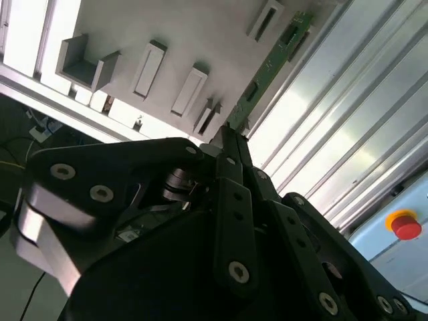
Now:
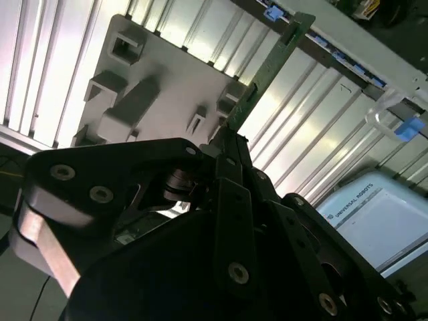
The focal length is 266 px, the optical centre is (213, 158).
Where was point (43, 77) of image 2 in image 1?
out of view
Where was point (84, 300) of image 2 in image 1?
on the gripper
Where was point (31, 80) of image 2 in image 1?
out of view
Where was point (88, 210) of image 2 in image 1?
on the gripper
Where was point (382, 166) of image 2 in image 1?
out of view
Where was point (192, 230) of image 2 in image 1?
on the gripper
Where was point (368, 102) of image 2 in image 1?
out of view
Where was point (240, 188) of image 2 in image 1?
on the gripper
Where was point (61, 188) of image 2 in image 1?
on the gripper
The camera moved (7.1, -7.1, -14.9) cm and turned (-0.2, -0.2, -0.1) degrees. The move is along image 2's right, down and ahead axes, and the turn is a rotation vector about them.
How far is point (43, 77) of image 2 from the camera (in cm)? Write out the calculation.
In image 1: out of view, so can't triangulate
Depth by eye ≈ 38.0 cm
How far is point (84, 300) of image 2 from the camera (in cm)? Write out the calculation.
In image 1: it moves with the camera, so can't triangulate
Depth by eye ≈ 5.1 cm
